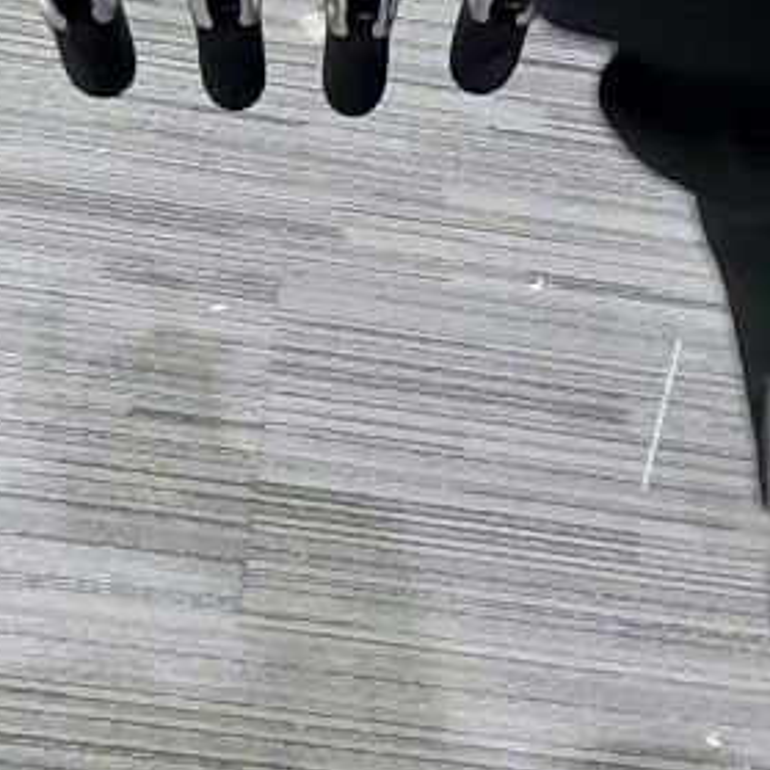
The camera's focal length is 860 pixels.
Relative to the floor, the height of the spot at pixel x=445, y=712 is 0.0 centimeters.
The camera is 65.8 centimeters above the floor.
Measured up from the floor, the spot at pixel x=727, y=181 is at 61.8 centimeters.
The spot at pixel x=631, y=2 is 62.3 centimeters above the floor.
